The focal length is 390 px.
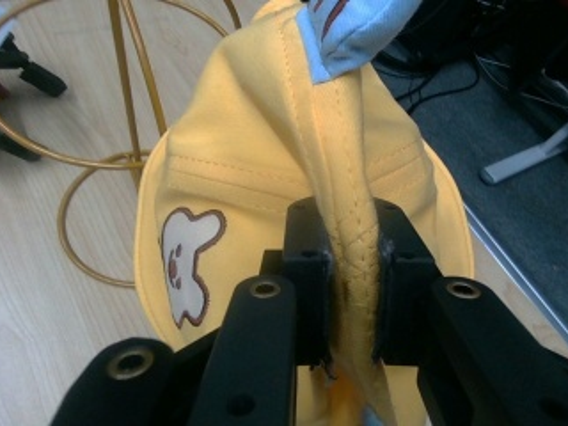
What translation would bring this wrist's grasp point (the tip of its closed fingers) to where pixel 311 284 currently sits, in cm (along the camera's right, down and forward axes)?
(-0.9, 0.8, -3.4)

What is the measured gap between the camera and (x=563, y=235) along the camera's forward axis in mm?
1326

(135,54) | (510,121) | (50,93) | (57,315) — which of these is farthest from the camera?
(510,121)

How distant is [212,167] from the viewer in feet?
0.422

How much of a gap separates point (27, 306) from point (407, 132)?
13.57 inches

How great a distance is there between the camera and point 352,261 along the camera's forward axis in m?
0.087

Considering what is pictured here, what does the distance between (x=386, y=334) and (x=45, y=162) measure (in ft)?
1.414

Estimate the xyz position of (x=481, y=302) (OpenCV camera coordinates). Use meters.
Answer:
(0.035, 0.016, 0.066)

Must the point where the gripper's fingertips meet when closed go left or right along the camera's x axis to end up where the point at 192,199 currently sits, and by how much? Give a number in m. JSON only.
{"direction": "left", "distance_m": 0.047}

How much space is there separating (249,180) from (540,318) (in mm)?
445

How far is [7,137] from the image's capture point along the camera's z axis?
0.373m

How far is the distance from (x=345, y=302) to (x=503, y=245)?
137.1 centimetres

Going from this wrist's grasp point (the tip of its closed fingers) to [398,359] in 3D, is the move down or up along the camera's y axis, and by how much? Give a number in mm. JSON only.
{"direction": "down", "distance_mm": 25}

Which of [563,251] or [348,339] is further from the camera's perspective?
[563,251]

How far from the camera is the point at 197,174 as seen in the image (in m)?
0.131

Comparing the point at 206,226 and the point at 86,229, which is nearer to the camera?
the point at 206,226

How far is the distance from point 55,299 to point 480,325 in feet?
1.209

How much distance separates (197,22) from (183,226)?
525mm

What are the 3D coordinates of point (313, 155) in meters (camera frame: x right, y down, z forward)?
(0.007, -0.013, 0.089)

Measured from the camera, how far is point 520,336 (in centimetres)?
5.8

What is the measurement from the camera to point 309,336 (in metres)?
0.081

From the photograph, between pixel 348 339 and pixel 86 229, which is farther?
pixel 86 229

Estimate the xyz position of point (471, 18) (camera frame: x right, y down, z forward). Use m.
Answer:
(0.784, -0.814, 1.565)

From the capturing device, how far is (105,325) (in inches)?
13.38

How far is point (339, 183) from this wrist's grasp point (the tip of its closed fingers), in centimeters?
2.9

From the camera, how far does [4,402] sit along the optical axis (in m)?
0.300

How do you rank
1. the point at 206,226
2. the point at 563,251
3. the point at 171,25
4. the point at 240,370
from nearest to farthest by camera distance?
the point at 240,370 → the point at 206,226 → the point at 171,25 → the point at 563,251
